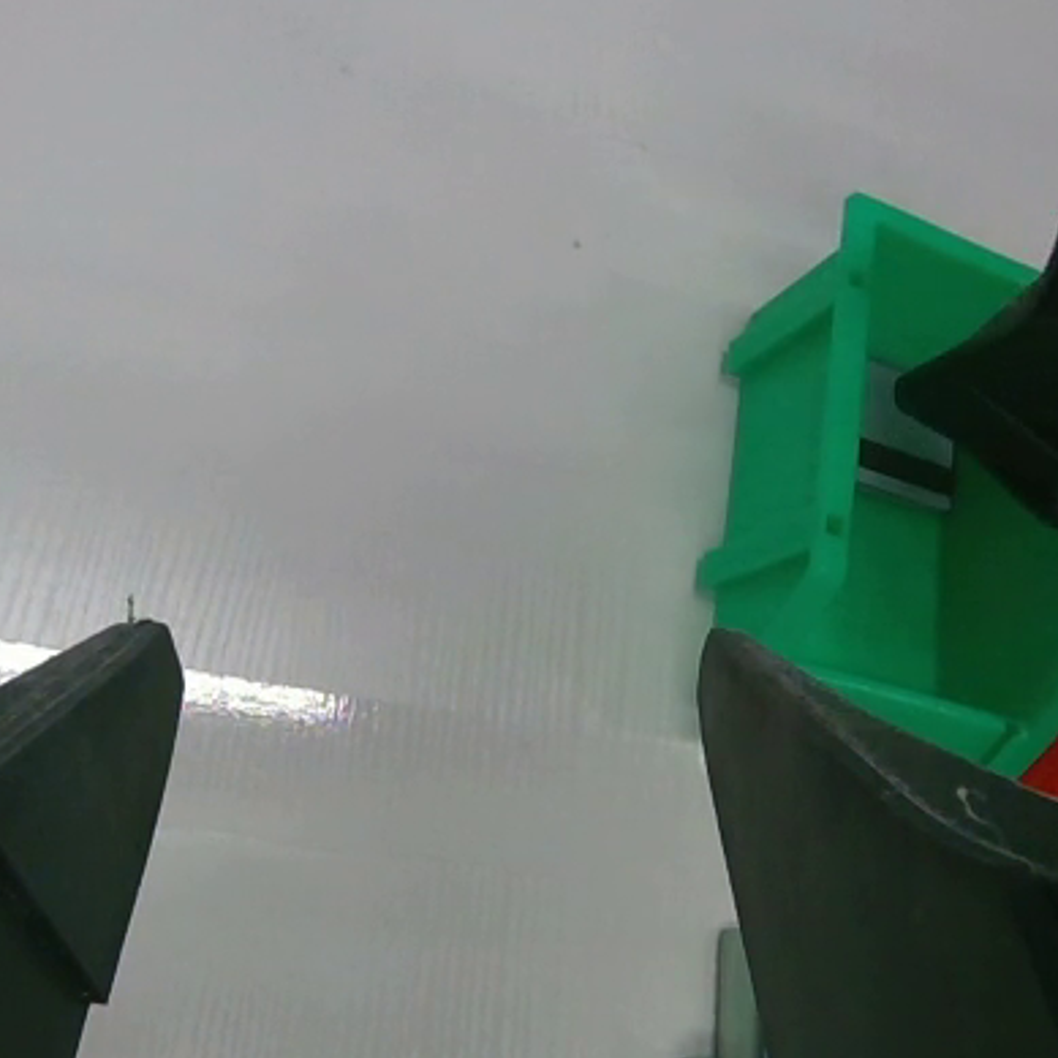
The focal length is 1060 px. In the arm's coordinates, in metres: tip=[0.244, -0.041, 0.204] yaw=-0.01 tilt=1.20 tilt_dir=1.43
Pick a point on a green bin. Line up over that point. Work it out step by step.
Green bin: at (966, 621)
Going straight down, the gripper lands at: (250, 736)
Error right in the picture ~ 0.268 m
Error up in the picture ~ 0.051 m
Picture right, in the arm's axes = (cos(yaw), sin(yaw)) = (cos(-0.01), sin(-0.01)) = (1.000, -0.010)
Picture up, in the arm's axes = (-sin(yaw), cos(yaw)) = (0.010, 1.000)
Move = error right * picture right + error up * picture up = 0.268 * (1.000, -0.010) + 0.051 * (0.010, 1.000) = (0.269, 0.048) m
Target = tip + move = (0.244, -0.041) + (0.269, 0.048) = (0.513, 0.007) m
Length of the move = sqrt(0.269**2 + 0.048**2) = 0.273 m
Lined up already (within 0.02 m)? 0.273 >= 0.02, so no
